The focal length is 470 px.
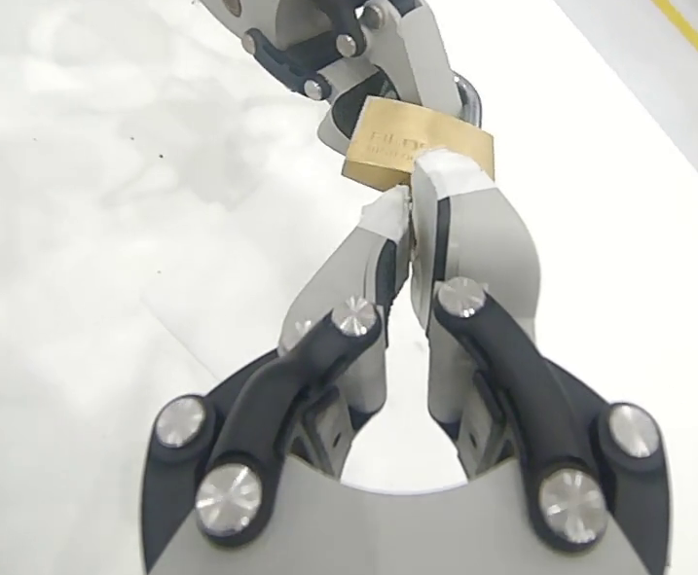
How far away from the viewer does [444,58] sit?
14.1 centimetres

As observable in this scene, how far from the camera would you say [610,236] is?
1.255 feet

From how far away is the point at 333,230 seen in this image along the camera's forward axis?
33.3 cm

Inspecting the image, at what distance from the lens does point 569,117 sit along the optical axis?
0.403m

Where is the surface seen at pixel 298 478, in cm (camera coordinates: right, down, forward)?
(-0.6, 2.6, 7.0)

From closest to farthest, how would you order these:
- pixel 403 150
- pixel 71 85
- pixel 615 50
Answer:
pixel 403 150, pixel 71 85, pixel 615 50

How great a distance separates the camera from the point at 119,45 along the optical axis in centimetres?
33.2

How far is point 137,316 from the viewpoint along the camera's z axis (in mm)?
303

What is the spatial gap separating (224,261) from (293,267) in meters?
0.046

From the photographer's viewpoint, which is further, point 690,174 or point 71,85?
point 690,174

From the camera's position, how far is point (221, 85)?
0.341m

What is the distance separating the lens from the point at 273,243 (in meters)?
0.324

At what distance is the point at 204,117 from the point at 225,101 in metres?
0.020

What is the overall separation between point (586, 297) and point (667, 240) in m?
0.112

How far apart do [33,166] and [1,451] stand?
17.2 cm

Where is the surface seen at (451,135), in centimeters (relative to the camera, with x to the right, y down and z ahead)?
(3.4, -4.8, 14.2)

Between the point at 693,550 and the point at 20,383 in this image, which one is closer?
the point at 20,383

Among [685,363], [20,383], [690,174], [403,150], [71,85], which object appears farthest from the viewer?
[690,174]

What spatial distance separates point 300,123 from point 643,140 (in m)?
0.338

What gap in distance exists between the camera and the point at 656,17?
159.9 cm

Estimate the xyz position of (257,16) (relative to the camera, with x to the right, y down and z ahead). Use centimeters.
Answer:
(-3.2, -9.5, 15.1)

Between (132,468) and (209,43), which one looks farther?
(209,43)

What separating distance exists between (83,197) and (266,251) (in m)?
0.125
